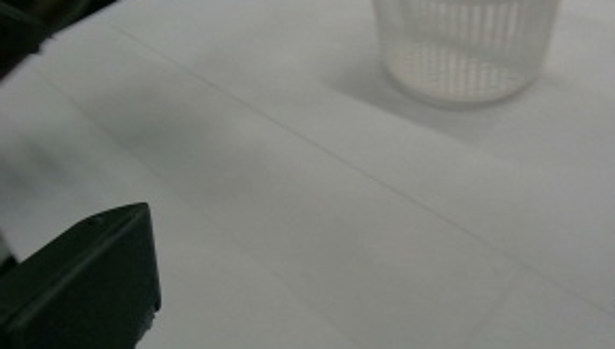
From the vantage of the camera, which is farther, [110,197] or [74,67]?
[74,67]

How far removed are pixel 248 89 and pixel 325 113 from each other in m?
0.08

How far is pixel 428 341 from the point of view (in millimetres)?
232

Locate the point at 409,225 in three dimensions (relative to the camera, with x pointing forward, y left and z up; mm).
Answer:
(282, -63, -31)

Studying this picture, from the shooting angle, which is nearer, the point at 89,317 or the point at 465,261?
the point at 89,317

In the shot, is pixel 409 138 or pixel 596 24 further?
pixel 596 24

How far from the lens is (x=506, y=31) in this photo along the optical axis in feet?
0.94

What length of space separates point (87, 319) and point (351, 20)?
425 mm

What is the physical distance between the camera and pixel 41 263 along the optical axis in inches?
2.72

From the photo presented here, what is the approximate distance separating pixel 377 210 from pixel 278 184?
7.5 cm

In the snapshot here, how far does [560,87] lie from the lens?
0.33 meters

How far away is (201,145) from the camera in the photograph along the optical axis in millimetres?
377

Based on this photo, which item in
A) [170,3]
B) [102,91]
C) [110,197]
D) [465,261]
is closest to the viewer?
[465,261]

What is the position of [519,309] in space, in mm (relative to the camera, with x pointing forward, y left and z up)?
(232, -110, -70)

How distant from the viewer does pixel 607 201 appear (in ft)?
0.86

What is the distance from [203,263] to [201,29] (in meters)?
0.30

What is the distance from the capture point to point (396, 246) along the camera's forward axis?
274 mm

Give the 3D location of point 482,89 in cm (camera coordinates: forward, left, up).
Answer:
(32.2, -12.3, 6.0)

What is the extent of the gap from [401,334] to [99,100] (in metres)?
0.36

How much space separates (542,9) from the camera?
0.927 feet

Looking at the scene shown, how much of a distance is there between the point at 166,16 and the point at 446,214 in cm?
40.5

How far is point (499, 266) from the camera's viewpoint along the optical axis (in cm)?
25.0

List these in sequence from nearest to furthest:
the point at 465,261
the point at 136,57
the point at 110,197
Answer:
the point at 465,261 < the point at 110,197 < the point at 136,57
